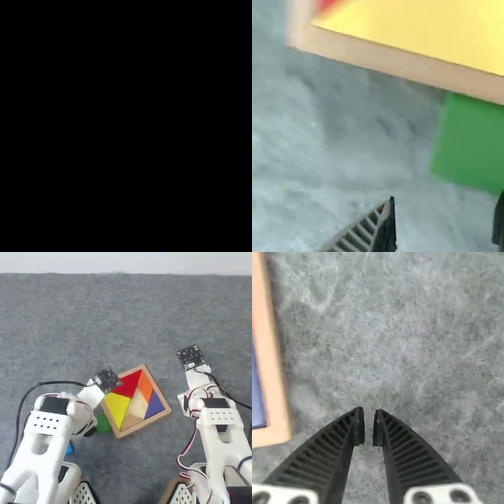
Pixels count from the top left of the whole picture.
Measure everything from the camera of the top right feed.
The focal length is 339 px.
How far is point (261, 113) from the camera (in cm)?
14.1
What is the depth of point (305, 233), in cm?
16.0
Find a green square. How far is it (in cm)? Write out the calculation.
Pixel: (483, 143)
Edge pixels: (473, 186), (495, 105)
Span in pixels = √((495 - 473)² + (186 - 105)²) = 84 px
Actual span ≈ 3.2 cm
Depth = focal length × actual span / span in pixels = 339 × 3.2 / 84 = 12.9 cm
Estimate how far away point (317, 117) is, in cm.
13.9
